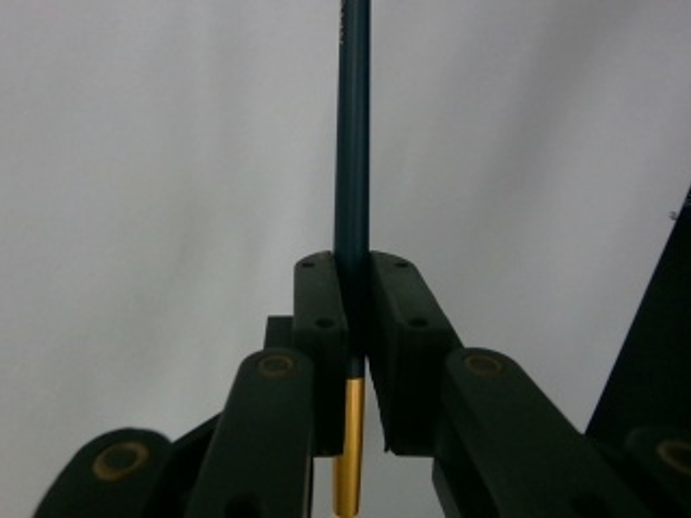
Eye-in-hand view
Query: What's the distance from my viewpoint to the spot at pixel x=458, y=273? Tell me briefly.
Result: It's 171 mm away.
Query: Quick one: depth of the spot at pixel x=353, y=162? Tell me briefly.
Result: It's 87 mm away.
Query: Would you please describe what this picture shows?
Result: A black robotic gripper holds a slim, dark blue-green stick with a gold-coloured section at its lower end, in front of a pale, softly creased backdrop with a dark shape at the right.
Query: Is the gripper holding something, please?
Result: Yes, it is.
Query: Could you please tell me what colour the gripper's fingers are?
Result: Black
